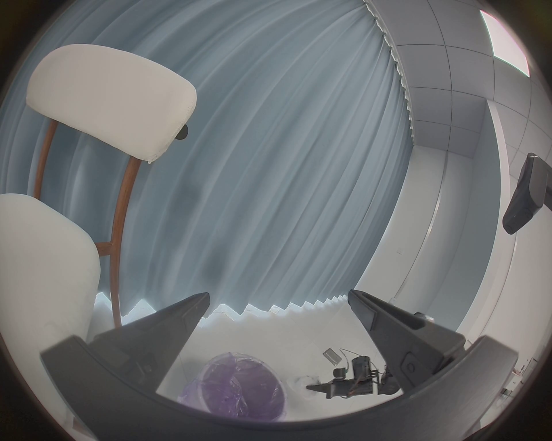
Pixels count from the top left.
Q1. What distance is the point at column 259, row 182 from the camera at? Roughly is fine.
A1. 55 cm.

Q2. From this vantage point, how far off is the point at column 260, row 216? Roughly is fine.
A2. 56 cm.

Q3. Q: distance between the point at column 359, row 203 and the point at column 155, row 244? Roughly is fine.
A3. 122 cm.

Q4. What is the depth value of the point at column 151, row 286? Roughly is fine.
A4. 43 cm.

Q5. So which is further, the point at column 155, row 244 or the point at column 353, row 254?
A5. The point at column 353, row 254.

